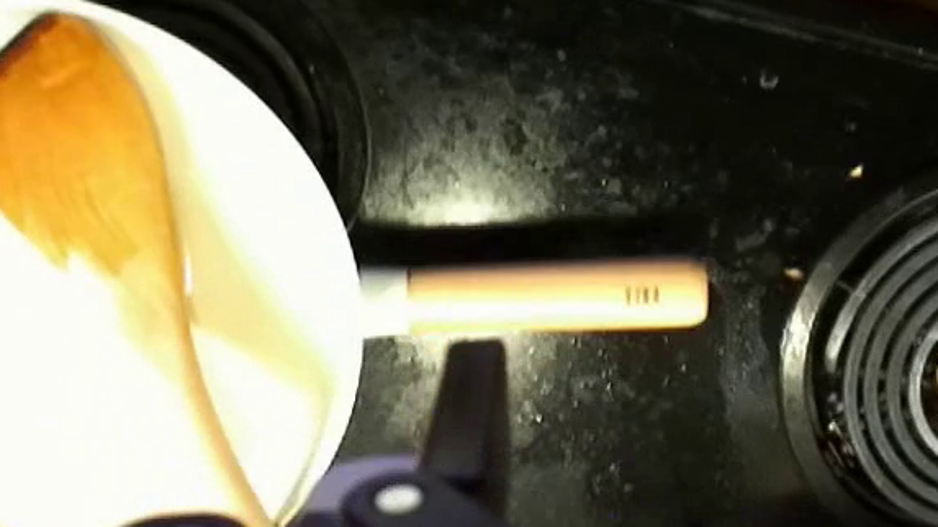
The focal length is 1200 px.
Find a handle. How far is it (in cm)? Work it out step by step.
Pixel: (627, 292)
Opposite edges: (365, 299), (708, 293)
Apparent size = sqrt((708 - 365)**2 + (299 - 293)**2) = 343 px
Actual size ~ 15.8 cm
Depth = focal length * actual size / apparent size = 1200 * 15.8 / 343 = 55.3 cm
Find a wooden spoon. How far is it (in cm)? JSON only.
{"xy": [53, 125], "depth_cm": 53.3}
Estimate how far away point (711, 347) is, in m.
0.631
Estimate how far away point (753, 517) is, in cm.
65.5
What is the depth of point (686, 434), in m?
0.639
